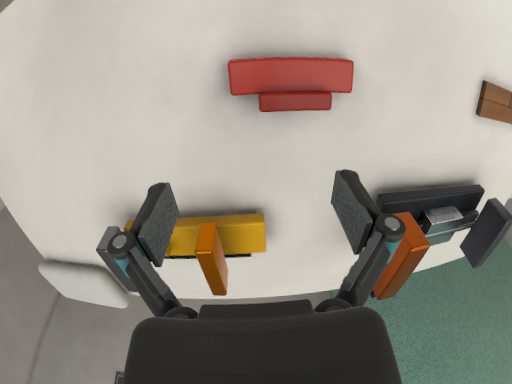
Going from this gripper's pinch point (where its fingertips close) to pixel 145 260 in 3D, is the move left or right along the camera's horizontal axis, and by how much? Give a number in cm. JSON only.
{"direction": "left", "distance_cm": 4.3}

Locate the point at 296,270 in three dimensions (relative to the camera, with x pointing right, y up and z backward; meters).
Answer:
(0.067, -0.130, -0.363)

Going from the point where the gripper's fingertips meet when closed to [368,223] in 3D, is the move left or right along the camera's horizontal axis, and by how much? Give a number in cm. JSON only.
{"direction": "right", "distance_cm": 5.1}

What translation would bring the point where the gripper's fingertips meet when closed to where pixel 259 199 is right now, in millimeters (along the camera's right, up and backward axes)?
(6, -9, -133)

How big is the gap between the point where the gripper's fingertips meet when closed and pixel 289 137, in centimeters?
10.8

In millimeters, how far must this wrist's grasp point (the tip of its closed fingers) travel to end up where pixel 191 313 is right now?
84

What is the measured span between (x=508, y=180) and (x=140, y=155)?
0.641 m

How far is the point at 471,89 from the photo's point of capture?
0.177 metres

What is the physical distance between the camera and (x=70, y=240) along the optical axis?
12.35 inches

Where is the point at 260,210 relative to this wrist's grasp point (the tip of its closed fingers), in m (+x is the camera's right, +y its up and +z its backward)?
(0.007, -0.023, -0.143)

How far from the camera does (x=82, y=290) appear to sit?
1.179ft

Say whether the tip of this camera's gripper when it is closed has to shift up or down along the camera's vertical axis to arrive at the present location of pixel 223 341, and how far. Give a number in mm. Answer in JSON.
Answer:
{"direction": "down", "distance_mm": 36}

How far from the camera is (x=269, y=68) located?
163 mm

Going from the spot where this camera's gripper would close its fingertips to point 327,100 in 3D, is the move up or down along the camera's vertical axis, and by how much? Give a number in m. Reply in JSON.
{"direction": "up", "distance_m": 0.073}

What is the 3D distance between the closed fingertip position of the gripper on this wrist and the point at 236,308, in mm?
84

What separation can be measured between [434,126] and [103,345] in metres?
2.184

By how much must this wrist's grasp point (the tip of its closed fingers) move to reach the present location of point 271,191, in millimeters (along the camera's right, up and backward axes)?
(19, 0, -126)

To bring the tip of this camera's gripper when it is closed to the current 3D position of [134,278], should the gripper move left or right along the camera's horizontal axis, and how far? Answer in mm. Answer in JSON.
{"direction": "left", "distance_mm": 50}

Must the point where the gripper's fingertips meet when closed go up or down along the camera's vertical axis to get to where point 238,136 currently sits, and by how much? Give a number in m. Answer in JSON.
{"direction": "up", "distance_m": 0.054}

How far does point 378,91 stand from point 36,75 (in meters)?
0.374
